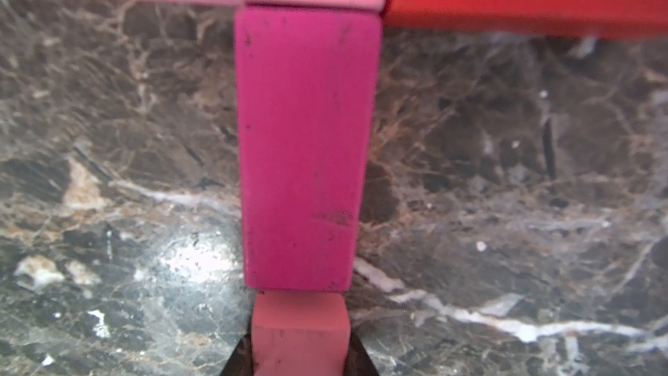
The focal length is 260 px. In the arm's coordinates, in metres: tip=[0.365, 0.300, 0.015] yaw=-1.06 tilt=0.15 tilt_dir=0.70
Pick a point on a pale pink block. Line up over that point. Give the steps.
Pale pink block: pixel (300, 322)
Spot straight below the gripper: (297, 344)
Gap right in the picture ≈ 0.001 m
Gap up in the picture ≈ 0.020 m
Picture right, in the arm's axes = (cos(yaw), sin(yaw)) = (cos(-1.06), sin(-1.06)) = (0.489, -0.872)
Picture up, in the arm's axes = (-sin(yaw), cos(yaw)) = (0.872, 0.489)
Move = gap right × picture right + gap up × picture up = 0.001 × (0.489, -0.872) + 0.020 × (0.872, 0.489) = (0.018, 0.009) m
New position = tip + move = (0.365, 0.300) + (0.018, 0.009) = (0.383, 0.309) m
Distance to move = √(0.018² + 0.009²) = 0.02012 m
Lined up before the move (within 0.02 m)? 0.02012 ≥ 0.02, so no
